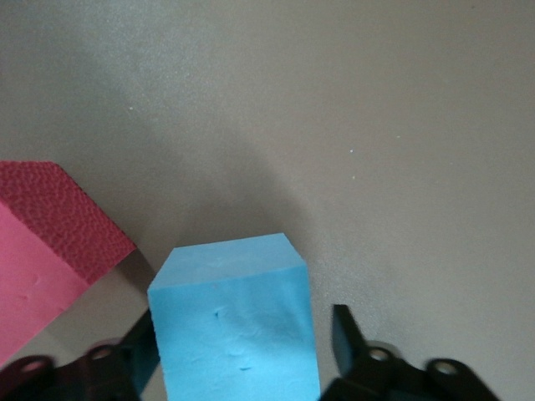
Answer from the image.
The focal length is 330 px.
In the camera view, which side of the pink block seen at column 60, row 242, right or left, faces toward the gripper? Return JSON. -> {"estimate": "right"}
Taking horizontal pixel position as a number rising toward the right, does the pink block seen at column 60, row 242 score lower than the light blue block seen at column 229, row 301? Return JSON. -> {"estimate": "yes"}
